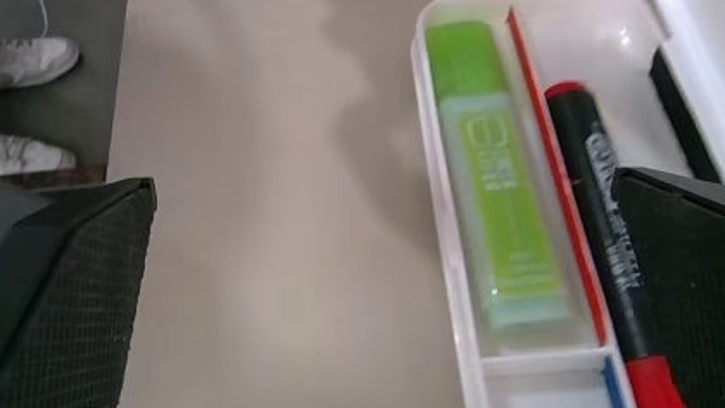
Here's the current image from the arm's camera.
[request] What depth would a depth sensor at the camera report for the lime-green marker?
[reply] 19.4 cm
[request] How wide do my fingers need to spread to hold the lime-green marker?
[reply] 2.4 cm
